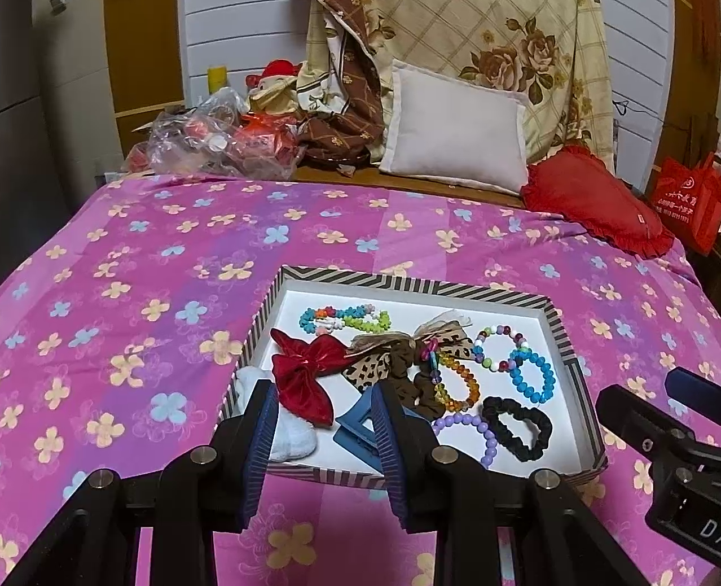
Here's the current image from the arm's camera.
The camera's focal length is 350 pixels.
### distance camera point (115, 480)
(1) 4.1 cm (2) 5.8 cm
(2)

### How much more depth does point (112, 209) have than point (193, 559)?
(1) 92.9 cm (2) 176.4 cm (3) 48.9 cm (4) 335.0 cm
(3)

### quick check: point (158, 134) or point (334, 267) closer to cam?
(1) point (158, 134) (2) point (334, 267)
(2)

### How far off is point (57, 427) from whoever took this picture?
(1) 39.3 cm (2) 7.7 cm (3) 13.2 cm (4) 22.8 cm
(4)

